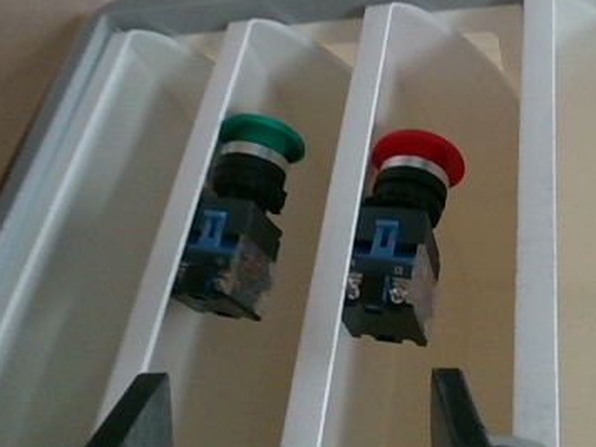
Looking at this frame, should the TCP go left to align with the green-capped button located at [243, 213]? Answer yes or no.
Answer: Yes.
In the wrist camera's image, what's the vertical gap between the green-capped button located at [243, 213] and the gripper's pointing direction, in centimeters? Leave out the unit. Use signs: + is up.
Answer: 3.3
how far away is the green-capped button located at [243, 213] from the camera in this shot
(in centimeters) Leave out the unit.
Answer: 24.3
